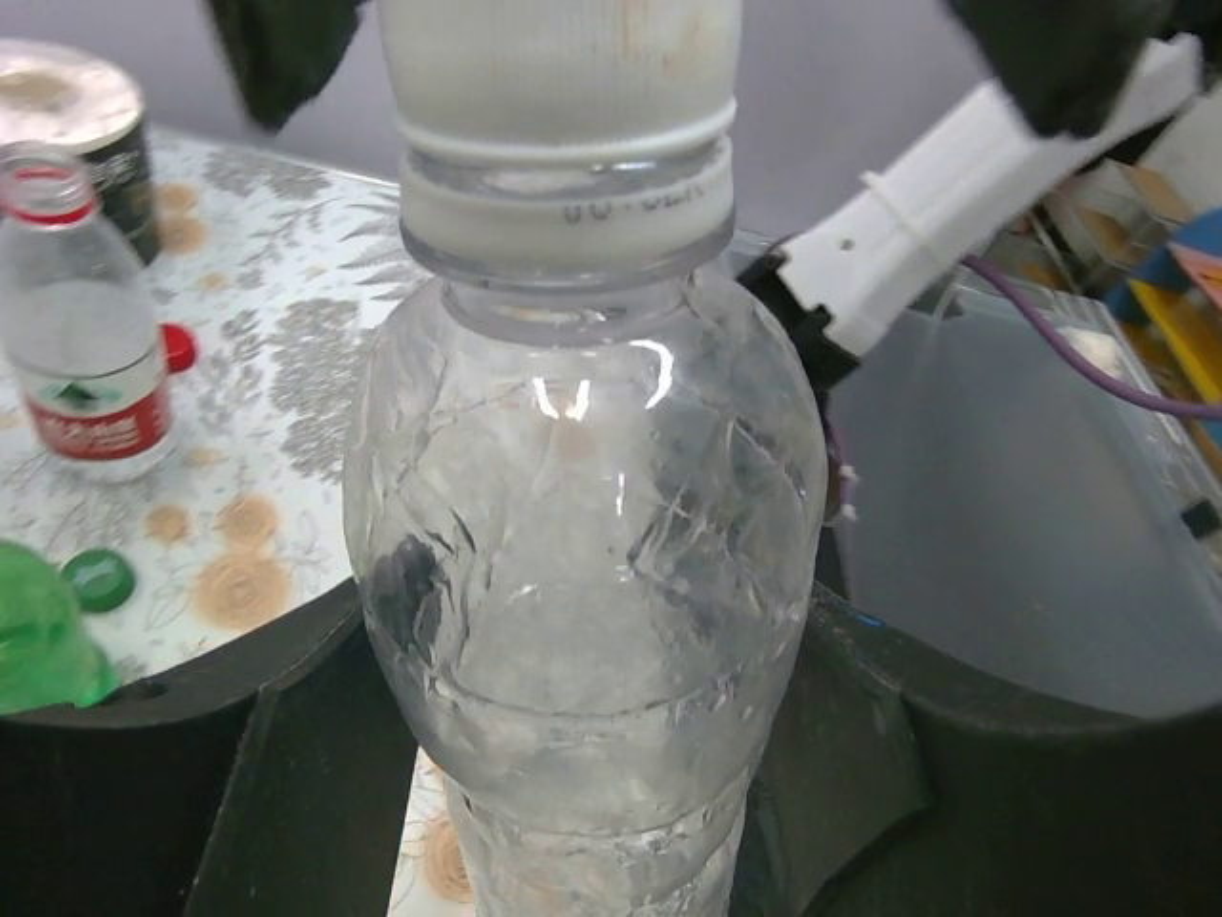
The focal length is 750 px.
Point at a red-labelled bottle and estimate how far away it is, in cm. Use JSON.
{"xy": [79, 323], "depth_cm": 31.5}
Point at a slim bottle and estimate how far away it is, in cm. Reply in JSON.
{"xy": [587, 469], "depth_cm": 6.8}
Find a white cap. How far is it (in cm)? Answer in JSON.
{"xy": [569, 86], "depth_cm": 5.3}
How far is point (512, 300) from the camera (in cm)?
6.6
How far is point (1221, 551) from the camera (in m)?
0.643
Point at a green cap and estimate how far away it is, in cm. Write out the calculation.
Pixel: (100, 574)
Edges: (85, 552), (118, 606)
Span in pixels = √((118 − 85)² + (606 − 552)²) = 63 px
True span ≈ 3.0 cm
Depth = focal length × true span ÷ span in pixels = 750 × 3.0 ÷ 63 = 35.7 cm
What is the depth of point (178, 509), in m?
0.397
